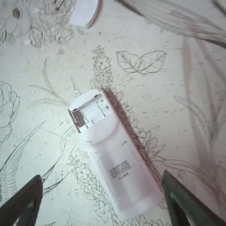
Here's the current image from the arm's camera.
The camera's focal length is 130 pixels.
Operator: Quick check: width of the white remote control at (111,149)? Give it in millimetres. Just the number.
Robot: 55
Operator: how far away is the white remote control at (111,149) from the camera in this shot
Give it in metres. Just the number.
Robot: 0.154
